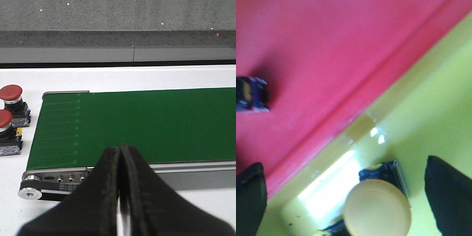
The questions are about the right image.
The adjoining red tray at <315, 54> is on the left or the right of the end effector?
left
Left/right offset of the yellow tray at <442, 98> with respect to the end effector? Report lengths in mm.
right by 77 mm
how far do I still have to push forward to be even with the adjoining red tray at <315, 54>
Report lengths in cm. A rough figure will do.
13 cm
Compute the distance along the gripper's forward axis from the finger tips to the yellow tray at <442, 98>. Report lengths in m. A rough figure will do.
0.09 m
